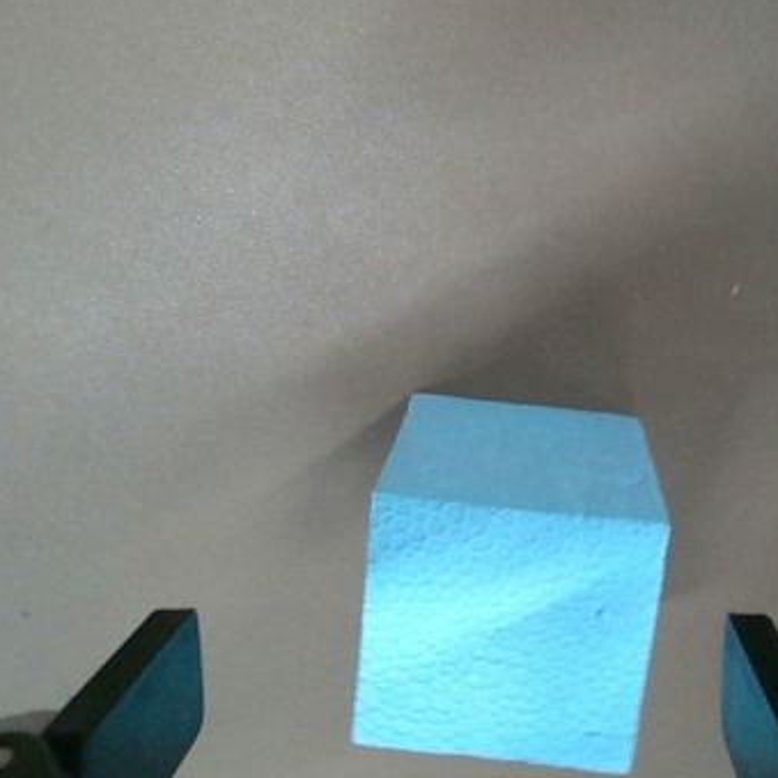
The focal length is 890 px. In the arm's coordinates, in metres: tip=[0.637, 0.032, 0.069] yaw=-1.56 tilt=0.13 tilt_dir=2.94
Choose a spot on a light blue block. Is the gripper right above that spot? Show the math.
Light blue block: at (515, 613)
Where the gripper would land: (468, 618)
Error right in the image ≈ 0.010 m
Error up in the image ≈ 0.001 m
Image right, in the arm's axes = (cos(yaw), sin(yaw)) = (cos(-1.56), sin(-1.56)) = (0.011, -1.000)
Image up, in the arm's axes = (-sin(yaw), cos(yaw)) = (1.000, 0.011)
Move = error right × image right + error up × image up = 0.010 × (0.011, -1.000) + 0.001 × (1.000, 0.011) = (0.001, -0.010) m
Target = tip + move = (0.637, 0.032) + (0.001, -0.010) = (0.638, 0.022) m
Length of the move = √(0.001² + (-0.010)²) = 0.010 m
Lined up (within 0.02 m)? 0.010 < 0.02, so yes
